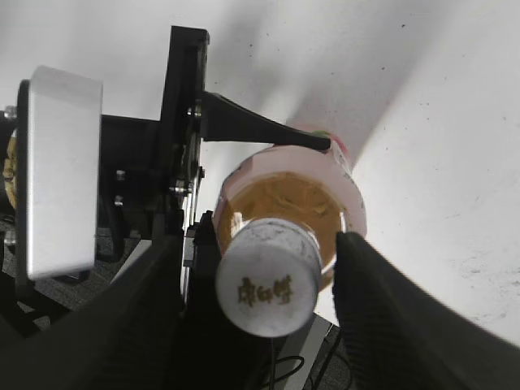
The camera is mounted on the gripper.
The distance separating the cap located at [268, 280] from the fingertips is 16 millimetres.
